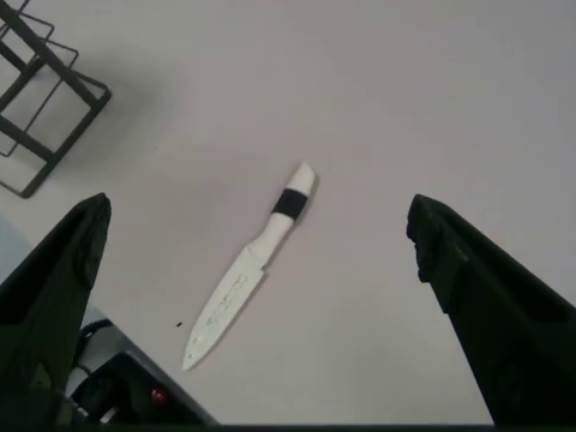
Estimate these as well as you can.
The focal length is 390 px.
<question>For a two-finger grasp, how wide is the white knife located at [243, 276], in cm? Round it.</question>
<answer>3 cm.</answer>
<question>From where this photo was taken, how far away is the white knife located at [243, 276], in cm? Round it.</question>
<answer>34 cm.</answer>
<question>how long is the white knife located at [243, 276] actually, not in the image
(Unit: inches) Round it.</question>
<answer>8 in.</answer>
